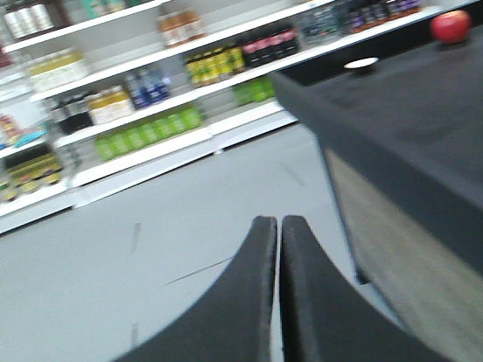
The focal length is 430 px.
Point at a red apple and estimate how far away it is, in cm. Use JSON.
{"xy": [450, 26], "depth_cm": 119.1}
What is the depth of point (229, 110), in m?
3.171
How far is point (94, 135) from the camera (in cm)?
292.2
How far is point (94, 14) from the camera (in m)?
2.539
